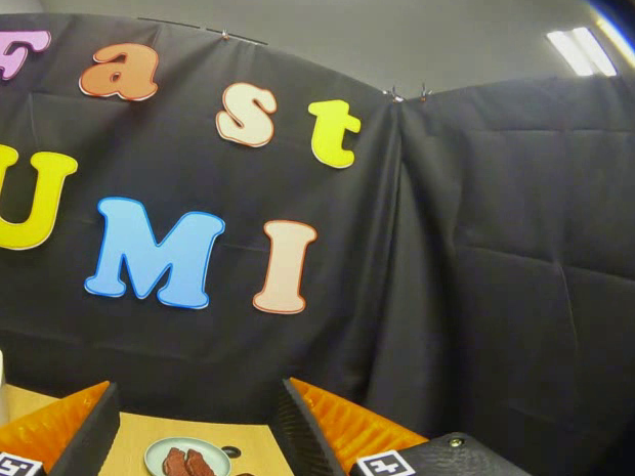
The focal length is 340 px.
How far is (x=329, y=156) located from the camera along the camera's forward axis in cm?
109.4

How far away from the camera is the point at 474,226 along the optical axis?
0.888 metres

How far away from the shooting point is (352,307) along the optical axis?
1.112 metres

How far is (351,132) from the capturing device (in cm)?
116.6

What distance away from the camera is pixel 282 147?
3.283 ft

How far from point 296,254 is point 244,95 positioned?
1.933 ft

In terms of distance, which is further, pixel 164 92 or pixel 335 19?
pixel 335 19

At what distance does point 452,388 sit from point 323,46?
4.743 feet

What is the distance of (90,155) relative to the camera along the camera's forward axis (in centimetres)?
68.3

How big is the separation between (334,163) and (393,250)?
0.379m

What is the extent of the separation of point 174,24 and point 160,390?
1359mm

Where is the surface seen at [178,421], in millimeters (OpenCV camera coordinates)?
(-328, 567, 704)

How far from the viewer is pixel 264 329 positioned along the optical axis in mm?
956

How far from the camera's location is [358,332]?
1.082 m

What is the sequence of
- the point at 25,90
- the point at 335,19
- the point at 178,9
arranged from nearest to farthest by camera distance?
the point at 25,90 → the point at 178,9 → the point at 335,19

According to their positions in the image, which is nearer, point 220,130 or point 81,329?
point 81,329

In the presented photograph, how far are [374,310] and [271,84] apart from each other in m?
0.915

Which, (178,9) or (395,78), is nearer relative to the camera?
(178,9)

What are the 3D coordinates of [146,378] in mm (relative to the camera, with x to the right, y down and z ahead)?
(-460, 468, 777)

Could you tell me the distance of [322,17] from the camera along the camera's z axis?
1.218 metres

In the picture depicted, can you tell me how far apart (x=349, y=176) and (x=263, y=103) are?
398 millimetres

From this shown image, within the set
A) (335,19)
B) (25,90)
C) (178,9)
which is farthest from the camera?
(335,19)

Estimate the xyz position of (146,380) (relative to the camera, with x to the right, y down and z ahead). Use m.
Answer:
(-0.460, 0.476, 0.776)
